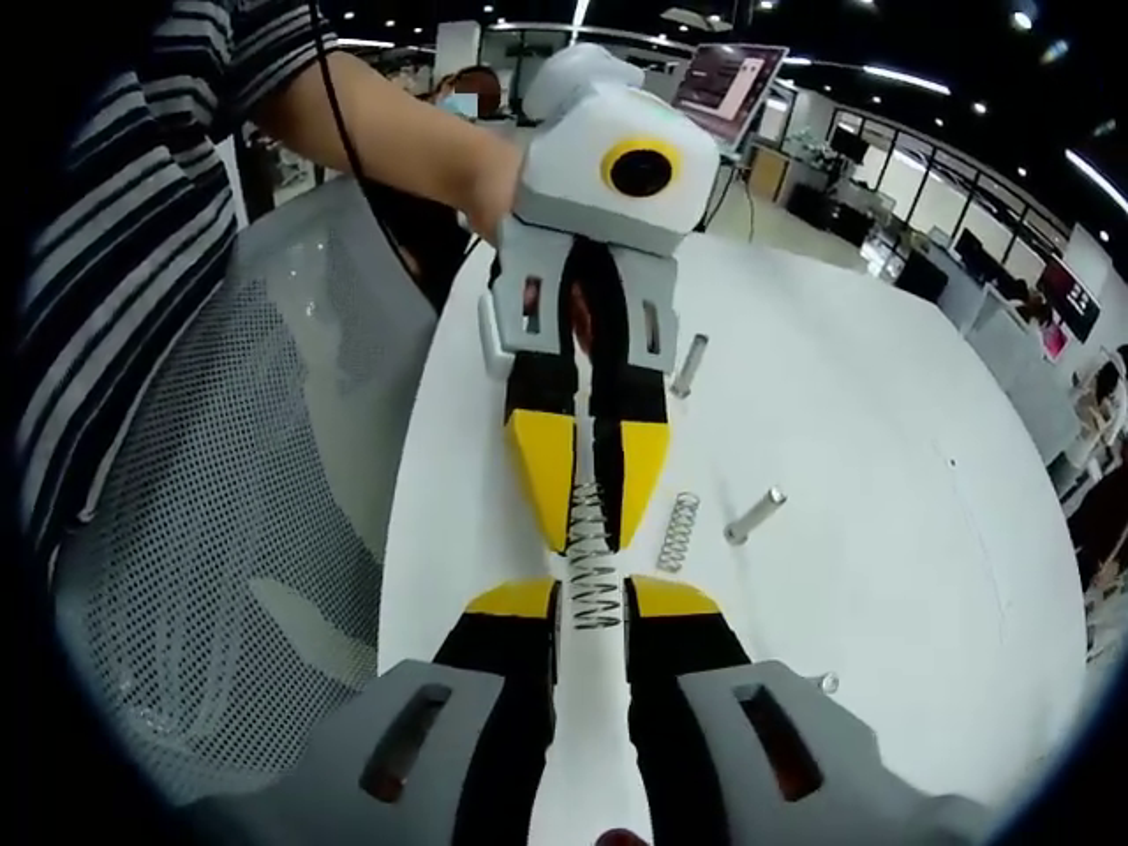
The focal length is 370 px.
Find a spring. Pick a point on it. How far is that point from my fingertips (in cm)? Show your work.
Where the fingertips would meet: pixel (590, 588), depth ≈ 12.5 cm
Spring: pixel (593, 582), depth ≈ 12.0 cm
Ahead = object depth - fingertip depth = 12.0 - 12.5 = -0.5 cm
Right of the fingertips ≈ 0.1 cm
Down from the fingertips ≈ -0.5 cm
Distance = √(ahead² + right² + down²) = √((-0.5)² + 0.1² + (-0.5)²) = 0.7 cm
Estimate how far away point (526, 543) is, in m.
0.210
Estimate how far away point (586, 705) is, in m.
0.150
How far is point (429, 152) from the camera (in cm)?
17.8
